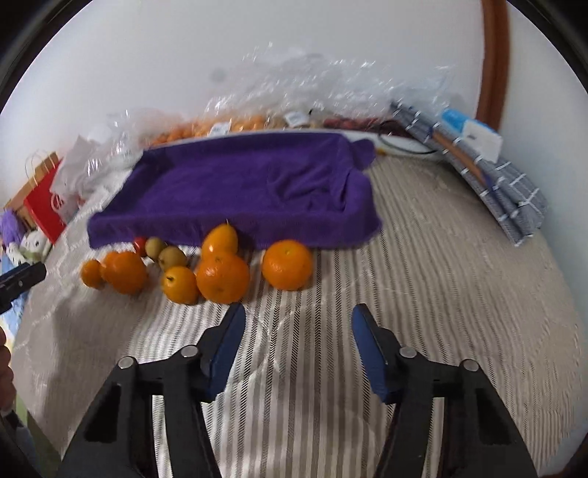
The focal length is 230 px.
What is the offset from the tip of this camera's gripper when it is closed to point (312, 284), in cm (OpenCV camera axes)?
(1.0, -0.9, 5.5)

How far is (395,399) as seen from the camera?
0.199ft

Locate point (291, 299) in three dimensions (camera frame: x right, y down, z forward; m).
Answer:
(-0.005, 0.039, 0.175)

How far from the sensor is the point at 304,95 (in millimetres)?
376

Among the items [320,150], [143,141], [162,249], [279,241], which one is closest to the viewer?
[279,241]

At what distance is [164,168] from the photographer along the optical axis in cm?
33.3

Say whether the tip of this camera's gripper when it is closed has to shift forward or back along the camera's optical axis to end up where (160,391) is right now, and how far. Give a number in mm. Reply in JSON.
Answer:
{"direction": "back", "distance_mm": 70}

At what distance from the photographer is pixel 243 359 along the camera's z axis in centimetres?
14.3

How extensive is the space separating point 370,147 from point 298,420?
33.8cm

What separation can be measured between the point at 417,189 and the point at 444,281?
0.151 m

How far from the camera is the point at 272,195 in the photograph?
0.835 ft

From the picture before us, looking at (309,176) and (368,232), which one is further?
(309,176)

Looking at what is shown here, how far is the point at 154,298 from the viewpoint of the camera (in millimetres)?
178

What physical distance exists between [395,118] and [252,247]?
0.340 m

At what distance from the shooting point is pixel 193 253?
212 mm

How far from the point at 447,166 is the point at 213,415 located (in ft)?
1.532

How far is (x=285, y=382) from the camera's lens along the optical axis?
0.132 metres

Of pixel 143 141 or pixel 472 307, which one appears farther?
pixel 143 141

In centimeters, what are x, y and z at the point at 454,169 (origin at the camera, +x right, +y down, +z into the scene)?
(28.1, -14.5, 32.0)

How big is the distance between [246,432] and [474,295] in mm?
219

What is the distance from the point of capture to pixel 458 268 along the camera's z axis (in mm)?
183

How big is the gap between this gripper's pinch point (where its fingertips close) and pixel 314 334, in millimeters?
37

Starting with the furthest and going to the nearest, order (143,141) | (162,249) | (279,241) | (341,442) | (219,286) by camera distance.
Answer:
(143,141), (162,249), (279,241), (219,286), (341,442)

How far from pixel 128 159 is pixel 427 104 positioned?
62.6 centimetres

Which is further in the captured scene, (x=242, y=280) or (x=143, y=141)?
(x=143, y=141)

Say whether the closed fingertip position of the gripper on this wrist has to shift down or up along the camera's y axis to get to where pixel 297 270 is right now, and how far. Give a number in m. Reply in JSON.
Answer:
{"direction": "up", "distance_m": 0.022}

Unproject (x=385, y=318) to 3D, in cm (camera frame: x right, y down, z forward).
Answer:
(6.7, 5.2, 15.9)
